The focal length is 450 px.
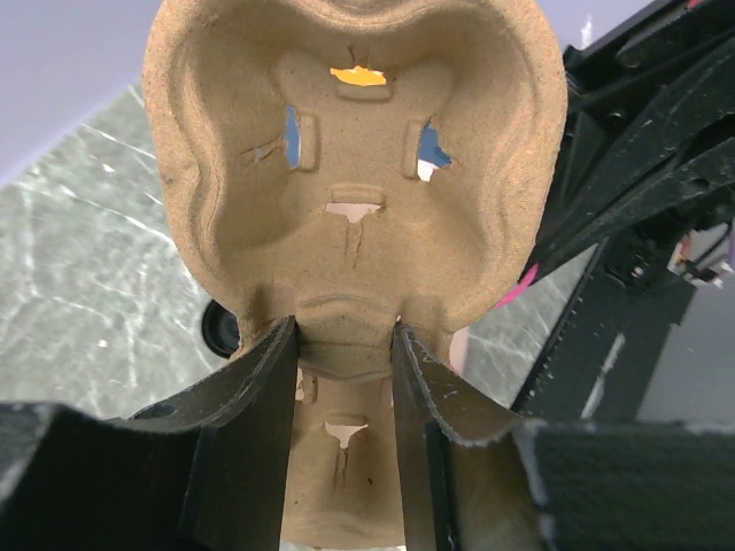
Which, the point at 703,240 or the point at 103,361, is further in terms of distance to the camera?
the point at 703,240

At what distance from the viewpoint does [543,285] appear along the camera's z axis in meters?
0.579

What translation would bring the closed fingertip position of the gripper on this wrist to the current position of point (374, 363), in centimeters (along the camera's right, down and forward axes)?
(0.9, 1.1, 0.2)

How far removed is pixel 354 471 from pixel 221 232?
0.398 ft

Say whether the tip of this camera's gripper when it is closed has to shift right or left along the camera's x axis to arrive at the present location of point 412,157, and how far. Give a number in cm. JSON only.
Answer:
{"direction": "right", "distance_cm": 2.1}

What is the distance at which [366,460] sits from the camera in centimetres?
19.6

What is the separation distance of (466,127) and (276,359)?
0.084m

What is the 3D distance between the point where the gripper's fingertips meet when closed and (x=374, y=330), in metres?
0.011

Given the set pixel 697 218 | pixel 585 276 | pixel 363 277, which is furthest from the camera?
pixel 585 276

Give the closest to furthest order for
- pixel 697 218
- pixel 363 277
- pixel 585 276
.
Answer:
pixel 363 277 < pixel 697 218 < pixel 585 276

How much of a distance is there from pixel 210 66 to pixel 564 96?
9.0 cm

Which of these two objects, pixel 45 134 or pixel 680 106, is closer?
pixel 680 106

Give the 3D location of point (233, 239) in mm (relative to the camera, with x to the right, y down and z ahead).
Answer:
(-41, -12, 141)

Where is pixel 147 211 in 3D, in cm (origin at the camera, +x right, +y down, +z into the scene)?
(-29.2, -8.9, 59.8)

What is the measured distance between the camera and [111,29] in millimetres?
620

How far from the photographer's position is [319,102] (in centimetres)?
14.6

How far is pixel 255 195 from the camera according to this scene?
0.144 metres

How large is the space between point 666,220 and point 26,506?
67.8 cm

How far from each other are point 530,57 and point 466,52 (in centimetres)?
1.9

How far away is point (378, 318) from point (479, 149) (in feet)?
0.191

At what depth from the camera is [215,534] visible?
0.070m

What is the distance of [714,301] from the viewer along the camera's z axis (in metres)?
0.578

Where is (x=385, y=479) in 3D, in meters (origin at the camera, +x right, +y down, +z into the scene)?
(0.008, 0.087, 0.194)

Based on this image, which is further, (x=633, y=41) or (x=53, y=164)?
(x=53, y=164)

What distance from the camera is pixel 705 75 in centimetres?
14.0

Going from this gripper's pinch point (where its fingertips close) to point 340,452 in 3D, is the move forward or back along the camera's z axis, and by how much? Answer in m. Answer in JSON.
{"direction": "forward", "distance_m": 0.049}

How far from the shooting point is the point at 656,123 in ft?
0.512
